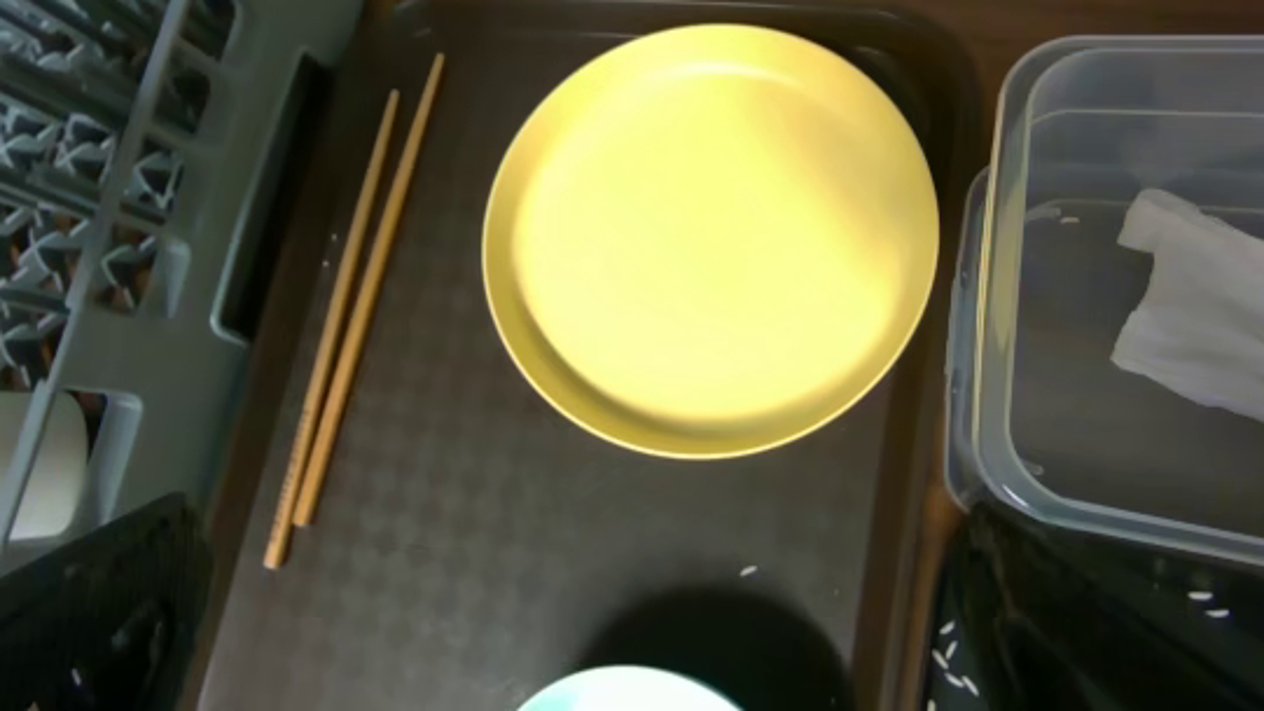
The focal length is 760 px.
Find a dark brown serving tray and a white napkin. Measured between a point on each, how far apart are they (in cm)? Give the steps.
Dark brown serving tray: at (503, 532), depth ≈ 32.4 cm
White napkin: at (1225, 323), depth ≈ 25.0 cm
Gap in the image plane ≈ 26.3 cm
Depth gap = 32.4 - 25.0 = 7.4 cm
Straight-line distance = sqrt(gap in the image plane^2 + depth gap^2) = sqrt(26.3^2 + 7.4^2) = 27.3 cm
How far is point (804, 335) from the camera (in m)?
0.305
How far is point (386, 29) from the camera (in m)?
0.404
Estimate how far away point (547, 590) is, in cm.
31.2
